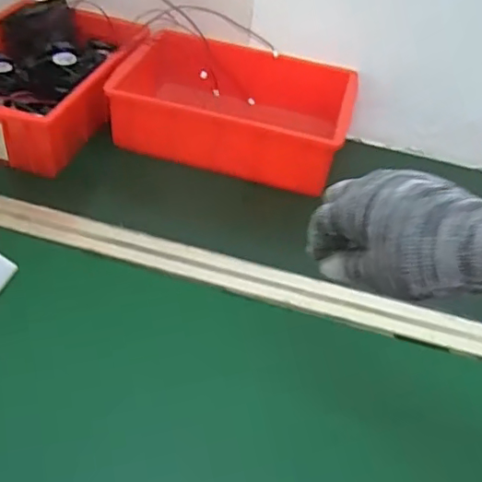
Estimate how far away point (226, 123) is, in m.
0.695
